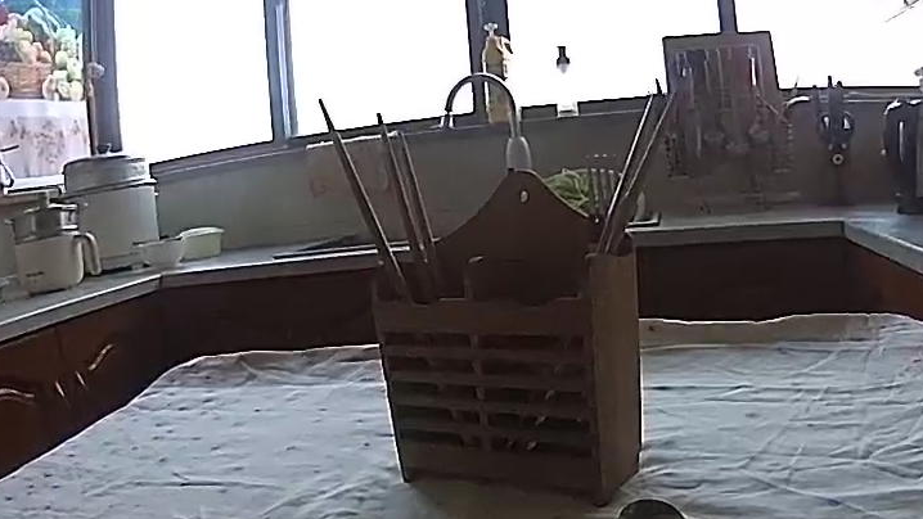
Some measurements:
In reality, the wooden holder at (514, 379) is 15.9cm wide.
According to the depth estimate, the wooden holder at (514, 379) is 44.9cm from the camera.
